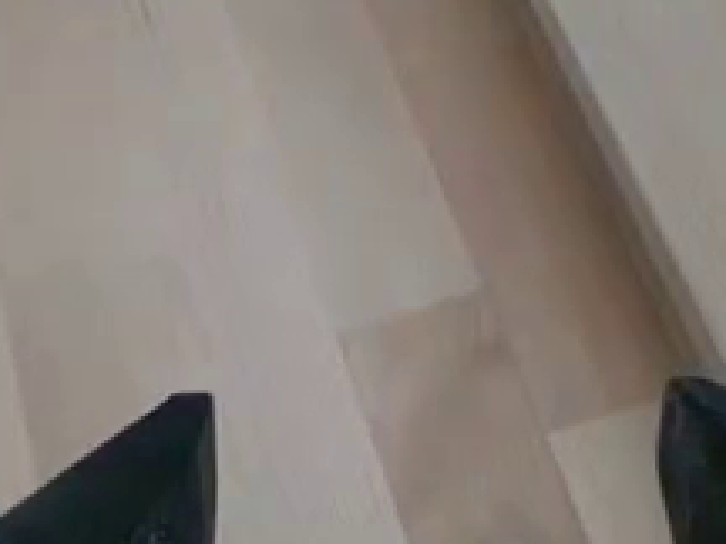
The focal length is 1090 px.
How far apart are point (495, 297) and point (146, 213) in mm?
111

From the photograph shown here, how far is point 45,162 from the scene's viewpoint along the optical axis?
348mm

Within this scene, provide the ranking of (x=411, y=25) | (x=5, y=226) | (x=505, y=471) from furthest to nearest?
(x=411, y=25) → (x=5, y=226) → (x=505, y=471)

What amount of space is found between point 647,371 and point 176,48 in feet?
0.611

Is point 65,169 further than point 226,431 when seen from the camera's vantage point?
Yes

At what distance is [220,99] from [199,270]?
0.208ft

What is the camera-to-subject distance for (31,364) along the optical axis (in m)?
0.317

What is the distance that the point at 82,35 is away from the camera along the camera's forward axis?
1.216 ft

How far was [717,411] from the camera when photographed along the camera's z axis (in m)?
0.101

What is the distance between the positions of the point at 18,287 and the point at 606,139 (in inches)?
7.07

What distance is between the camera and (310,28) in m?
0.375

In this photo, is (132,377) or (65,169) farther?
(65,169)

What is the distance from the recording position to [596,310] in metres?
0.333

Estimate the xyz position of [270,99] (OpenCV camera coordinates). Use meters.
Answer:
(-0.031, -0.057, 0.362)

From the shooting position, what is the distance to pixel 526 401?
0.319 metres

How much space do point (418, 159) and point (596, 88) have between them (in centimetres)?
6.4

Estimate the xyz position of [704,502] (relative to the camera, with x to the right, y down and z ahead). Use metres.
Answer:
(0.029, 0.020, 0.095)

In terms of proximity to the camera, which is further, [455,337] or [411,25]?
[411,25]

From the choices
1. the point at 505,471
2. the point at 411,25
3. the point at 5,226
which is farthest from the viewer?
the point at 411,25

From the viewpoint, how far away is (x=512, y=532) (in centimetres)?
30.2

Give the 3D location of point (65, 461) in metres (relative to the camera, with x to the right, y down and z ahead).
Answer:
(-0.084, 0.053, 0.305)

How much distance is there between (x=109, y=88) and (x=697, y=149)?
18.8cm

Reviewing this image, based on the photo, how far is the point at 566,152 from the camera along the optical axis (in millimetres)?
357
